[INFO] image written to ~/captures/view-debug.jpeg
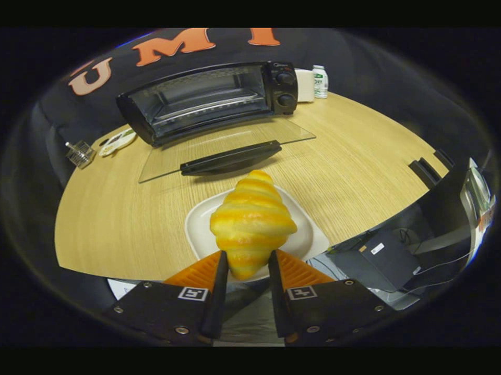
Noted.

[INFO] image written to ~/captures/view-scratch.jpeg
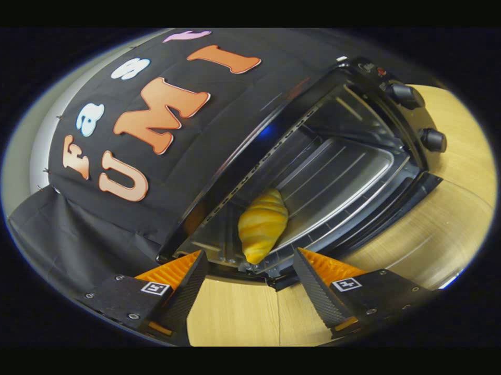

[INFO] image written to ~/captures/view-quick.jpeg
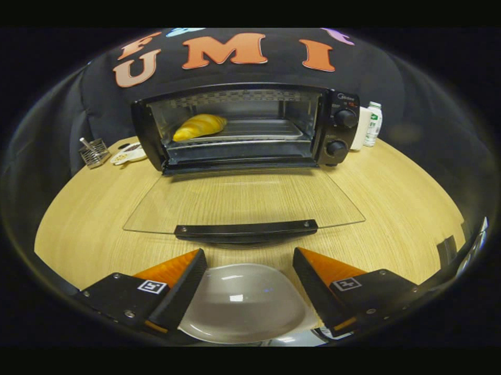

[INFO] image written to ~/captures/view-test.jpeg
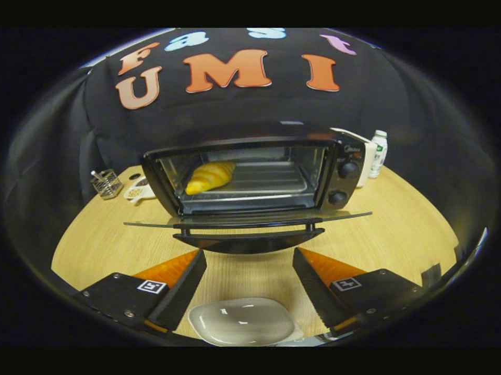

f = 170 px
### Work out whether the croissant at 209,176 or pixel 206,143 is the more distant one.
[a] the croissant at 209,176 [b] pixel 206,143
a

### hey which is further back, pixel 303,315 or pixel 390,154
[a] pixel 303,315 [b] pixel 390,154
b

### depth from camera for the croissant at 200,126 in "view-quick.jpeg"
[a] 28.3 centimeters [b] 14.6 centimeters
a

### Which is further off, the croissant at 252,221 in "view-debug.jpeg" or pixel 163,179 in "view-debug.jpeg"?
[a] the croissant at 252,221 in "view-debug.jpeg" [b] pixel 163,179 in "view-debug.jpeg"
b

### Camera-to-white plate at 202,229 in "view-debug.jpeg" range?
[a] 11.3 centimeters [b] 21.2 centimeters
b

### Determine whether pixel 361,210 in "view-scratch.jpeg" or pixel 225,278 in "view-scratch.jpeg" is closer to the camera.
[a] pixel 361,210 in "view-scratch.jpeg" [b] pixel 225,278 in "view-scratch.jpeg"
a

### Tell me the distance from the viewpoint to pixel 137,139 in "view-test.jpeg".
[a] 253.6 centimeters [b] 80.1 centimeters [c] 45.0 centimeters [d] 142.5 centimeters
b

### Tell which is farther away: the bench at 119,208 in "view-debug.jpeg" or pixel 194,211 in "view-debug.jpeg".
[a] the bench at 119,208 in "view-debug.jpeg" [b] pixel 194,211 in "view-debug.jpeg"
a

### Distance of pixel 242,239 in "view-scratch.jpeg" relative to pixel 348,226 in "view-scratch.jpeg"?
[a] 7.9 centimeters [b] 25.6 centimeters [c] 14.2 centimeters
c

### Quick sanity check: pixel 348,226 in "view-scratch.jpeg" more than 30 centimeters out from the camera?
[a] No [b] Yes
a

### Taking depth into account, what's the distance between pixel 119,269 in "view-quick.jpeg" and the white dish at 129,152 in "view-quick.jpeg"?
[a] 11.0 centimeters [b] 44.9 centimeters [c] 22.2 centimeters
b

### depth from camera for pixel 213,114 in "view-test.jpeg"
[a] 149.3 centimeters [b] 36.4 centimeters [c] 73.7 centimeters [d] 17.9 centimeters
c

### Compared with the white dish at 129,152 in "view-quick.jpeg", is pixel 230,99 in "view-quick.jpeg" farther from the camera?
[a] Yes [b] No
b

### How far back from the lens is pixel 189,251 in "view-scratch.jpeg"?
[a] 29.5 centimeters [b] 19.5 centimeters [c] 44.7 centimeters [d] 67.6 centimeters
b

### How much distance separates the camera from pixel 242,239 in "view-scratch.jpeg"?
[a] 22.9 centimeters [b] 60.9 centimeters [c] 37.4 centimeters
a

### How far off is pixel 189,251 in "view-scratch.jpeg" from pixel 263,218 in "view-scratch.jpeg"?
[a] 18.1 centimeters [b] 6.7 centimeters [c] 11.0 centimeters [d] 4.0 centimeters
c

